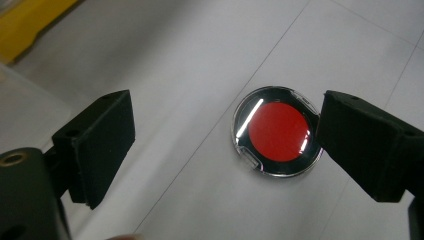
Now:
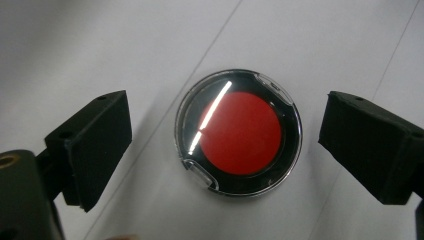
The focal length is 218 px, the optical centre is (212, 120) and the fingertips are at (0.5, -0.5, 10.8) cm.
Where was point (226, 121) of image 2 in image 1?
[268, 123]
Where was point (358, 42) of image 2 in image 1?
[368, 75]
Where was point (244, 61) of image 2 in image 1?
[282, 82]
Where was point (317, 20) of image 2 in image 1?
[337, 57]
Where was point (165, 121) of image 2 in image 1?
[223, 119]
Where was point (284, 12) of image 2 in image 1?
[312, 49]
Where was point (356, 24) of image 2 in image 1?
[366, 62]
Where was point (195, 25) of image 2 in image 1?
[246, 54]
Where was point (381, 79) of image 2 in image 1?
[386, 103]
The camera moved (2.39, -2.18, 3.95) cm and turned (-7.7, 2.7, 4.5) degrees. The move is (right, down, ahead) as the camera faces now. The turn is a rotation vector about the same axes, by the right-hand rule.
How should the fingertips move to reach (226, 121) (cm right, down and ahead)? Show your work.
In image 1: (268, 123)
Lens distortion: small
Without the rotation = (268, 123) rotated by (7.7, -2.7, -4.5) degrees = (257, 90)
Parallax in x = 257 - 226 = 31 px
Pixels from centre = 257 - 212 = 45 px
Depth = (focal length * move right - pixels from centre * move ahead) / parallax = (218 * 2.39 - 45 * 3.95) / 31 = (521.02 - 177.75) / 31 = 343.27 / 31 = 11.1 cm
Right of the camera = (x - centre x) * depth / focal length = (226 - 212) * 11.1 / 218 = 0.7 cm
Down from the camera = (y - centre y) * depth / focal length = (121 - 120) * 11.1 / 218 = 0.1 cm
Offset = (right, down, depth) - fingertips = (0.7, 0.1, 11.1) - (0.5, -0.5, 10.8) = (0.2, 0.6, 0.3) cm
Is that point where the fingertips would close? yes
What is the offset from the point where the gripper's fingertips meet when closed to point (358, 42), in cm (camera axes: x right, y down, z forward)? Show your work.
In image 1: (368, 75)
Lens distortion: small
Without the rotation = (368, 75) rotated by (7.7, -2.7, -4.5) degrees = (354, 33)
Parallax in y = 33 - 42 = -9 px, too small to triangulate
Depth ≈ 12.9 cm
Right of the camera ≈ 8.8 cm
Down from the camera ≈ -4.7 cm
Offset = (right, down, depth) - fingertips = (8.8, -4.7, 12.9) - (0.5, -0.5, 10.8) = (8.3, -4.2, 2.1) cm
Is that point where the fingertips would close? no
